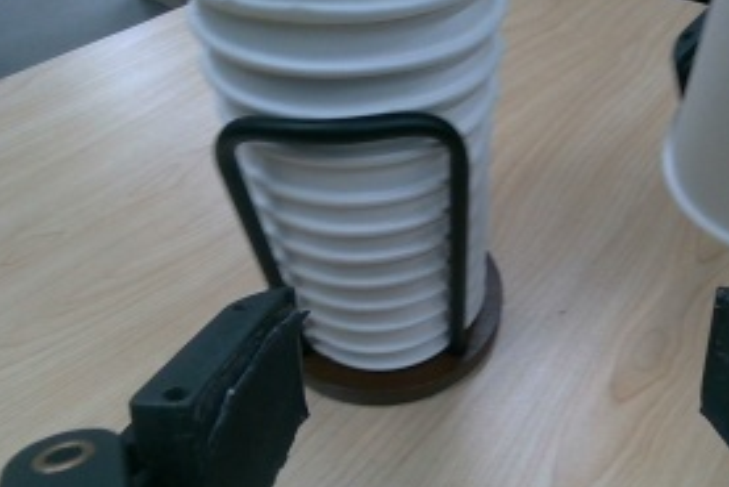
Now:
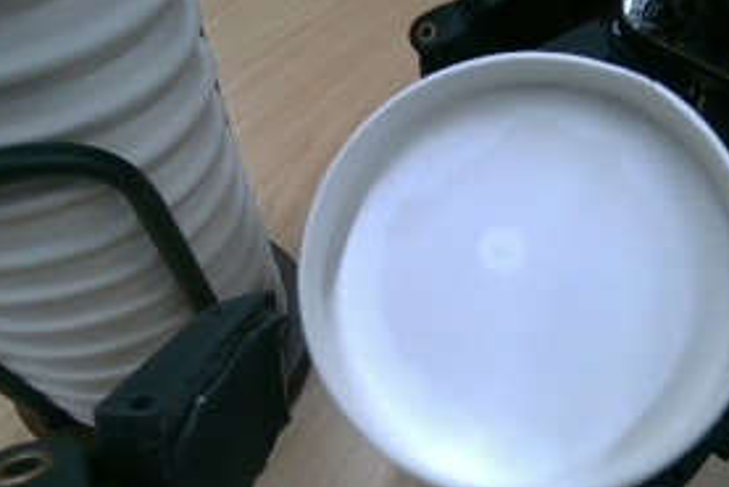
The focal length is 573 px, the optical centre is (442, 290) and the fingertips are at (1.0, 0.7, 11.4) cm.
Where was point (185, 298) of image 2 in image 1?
[447, 250]
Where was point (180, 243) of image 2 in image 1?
[467, 200]
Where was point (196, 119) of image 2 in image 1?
[487, 112]
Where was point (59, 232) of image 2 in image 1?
[388, 182]
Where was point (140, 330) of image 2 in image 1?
[407, 272]
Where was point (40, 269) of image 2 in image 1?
[363, 209]
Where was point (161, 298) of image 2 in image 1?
[430, 248]
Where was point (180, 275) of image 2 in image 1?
[455, 227]
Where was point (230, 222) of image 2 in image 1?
[478, 201]
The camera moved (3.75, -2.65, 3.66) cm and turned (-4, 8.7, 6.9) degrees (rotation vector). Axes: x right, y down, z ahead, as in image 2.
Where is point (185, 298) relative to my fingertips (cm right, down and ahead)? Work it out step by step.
In image 1: (447, 250)
Lens distortion: small
With the camera's turn undone = (447, 250) rotated by (4, -8.7, -6.9) degrees = (352, 214)
Shift in x = 352 - 185 = 167 px
Pixels from centre = 352 - 442 = -90 px
Depth = (focal length × move right - pixels from centre × move ahead) / shift = (573 × 3.75 - (-90) × 3.66) / 167 = (2148.75 - (-329.4)) / 167 = 2478.15 / 167 = 14.8 cm
Right of the camera = (x - centre x) × depth / focal length = (185 - 442) × 14.8 / 573 = -6.6 cm
Down from the camera = (y - centre y) × depth / focal length = (298 - 290) × 14.8 / 573 = 0.2 cm
From the fingertips = (right, down, depth) - fingertips = (-6.6, 0.2, 14.8) - (1.0, 0.7, 11.4) = (-7.6, -0.5, 3.4) cm
Between the fingers? no
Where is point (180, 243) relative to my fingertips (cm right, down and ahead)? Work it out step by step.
In image 1: (467, 200)
Lens distortion: small
With the camera's turn undone = (467, 200) rotated by (4, -8.7, -6.9) degrees = (366, 161)
Shift in x = 366 - 180 = 186 px
Pixels from centre = 366 - 442 = -76 px
Depth = (focal length × move right - pixels from centre × move ahead) / shift = (573 × 3.75 - (-76) × 3.66) / 186 = (2148.75 - (-278.16)) / 186 = 2426.91 / 186 = 13.0 cm
Right of the camera = (x - centre x) × depth / focal length = (180 - 442) × 13.0 / 573 = -5.9 cm
Down from the camera = (y - centre y) × depth / focal length = (243 - 290) × 13.0 / 573 = -1.1 cm
From the fingertips = (right, down, depth) - fingertips = (-5.9, -1.1, 13.0) - (1.0, 0.7, 11.4) = (-6.9, -1.8, 1.6) cm
Between the fingers? no
